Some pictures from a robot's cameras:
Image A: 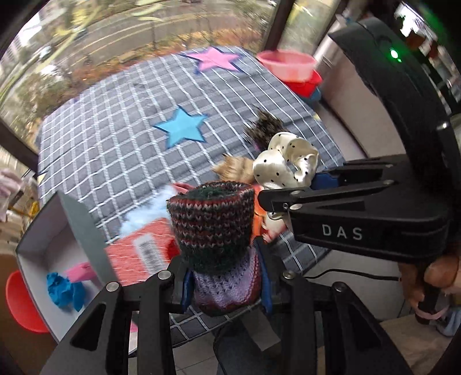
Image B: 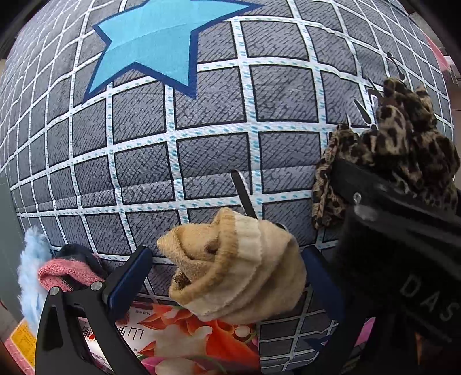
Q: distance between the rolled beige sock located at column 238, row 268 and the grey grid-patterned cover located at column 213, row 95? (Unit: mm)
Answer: 86 millimetres
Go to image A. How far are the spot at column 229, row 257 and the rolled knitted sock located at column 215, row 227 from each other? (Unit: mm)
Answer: 18 millimetres
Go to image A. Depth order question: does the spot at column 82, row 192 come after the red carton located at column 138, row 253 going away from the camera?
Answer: Yes
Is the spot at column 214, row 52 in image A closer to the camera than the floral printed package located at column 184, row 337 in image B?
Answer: No
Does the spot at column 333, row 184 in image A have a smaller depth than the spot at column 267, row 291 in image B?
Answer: No
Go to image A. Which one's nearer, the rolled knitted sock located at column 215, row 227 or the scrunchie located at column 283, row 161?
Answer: The rolled knitted sock
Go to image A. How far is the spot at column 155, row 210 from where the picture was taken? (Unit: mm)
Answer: 240 millimetres
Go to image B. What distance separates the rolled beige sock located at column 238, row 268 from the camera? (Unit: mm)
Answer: 71 millimetres
